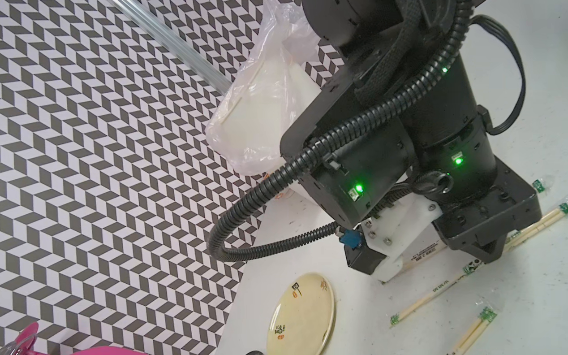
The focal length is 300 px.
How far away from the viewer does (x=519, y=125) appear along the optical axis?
32.8 cm

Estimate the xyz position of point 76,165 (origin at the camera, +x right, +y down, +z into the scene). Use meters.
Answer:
(-0.399, -0.018, 0.609)

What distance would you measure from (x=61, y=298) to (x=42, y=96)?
0.356 m

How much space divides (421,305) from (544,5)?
39.0 centimetres

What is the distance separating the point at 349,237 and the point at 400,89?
0.139m

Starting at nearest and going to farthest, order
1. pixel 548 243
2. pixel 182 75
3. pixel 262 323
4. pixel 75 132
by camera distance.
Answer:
pixel 548 243
pixel 262 323
pixel 75 132
pixel 182 75

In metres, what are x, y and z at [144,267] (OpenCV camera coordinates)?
(-0.286, 0.178, 0.619)

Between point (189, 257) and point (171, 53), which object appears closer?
point (189, 257)

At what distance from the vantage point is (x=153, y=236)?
2.129 ft

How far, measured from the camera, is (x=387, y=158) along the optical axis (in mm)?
181

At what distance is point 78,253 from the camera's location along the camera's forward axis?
56.4 cm

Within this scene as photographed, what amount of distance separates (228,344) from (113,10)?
74.4 cm

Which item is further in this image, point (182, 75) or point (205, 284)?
point (182, 75)

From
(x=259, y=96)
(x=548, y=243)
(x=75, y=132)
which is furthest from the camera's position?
(x=75, y=132)

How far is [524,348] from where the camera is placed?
0.723 ft

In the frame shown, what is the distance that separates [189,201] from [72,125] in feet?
0.859

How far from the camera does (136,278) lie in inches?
23.82

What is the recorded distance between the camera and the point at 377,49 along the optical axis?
0.548 ft

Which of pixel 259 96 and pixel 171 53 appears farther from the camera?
pixel 171 53

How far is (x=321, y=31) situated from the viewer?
19.4 cm

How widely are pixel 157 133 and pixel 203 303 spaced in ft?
1.249

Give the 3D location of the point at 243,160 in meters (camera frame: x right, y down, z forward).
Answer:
(-0.060, -0.022, 0.477)

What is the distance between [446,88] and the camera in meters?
0.180
